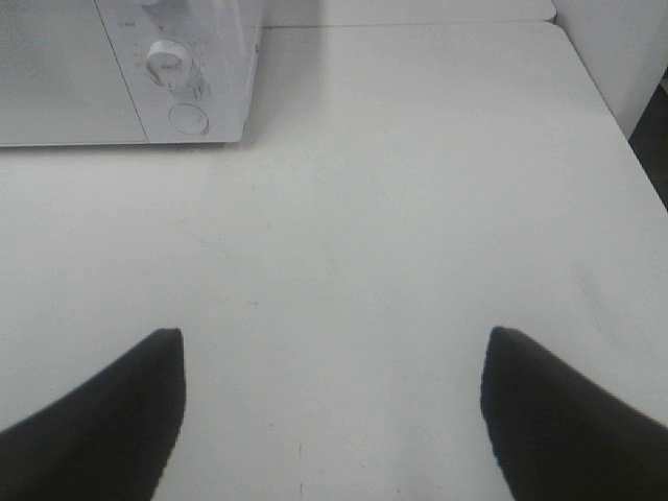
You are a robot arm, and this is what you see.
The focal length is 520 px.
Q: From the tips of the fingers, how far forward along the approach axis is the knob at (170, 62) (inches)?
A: 14.0
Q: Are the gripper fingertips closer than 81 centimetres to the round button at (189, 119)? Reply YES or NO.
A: YES
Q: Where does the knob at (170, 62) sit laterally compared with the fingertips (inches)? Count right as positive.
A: -5.0
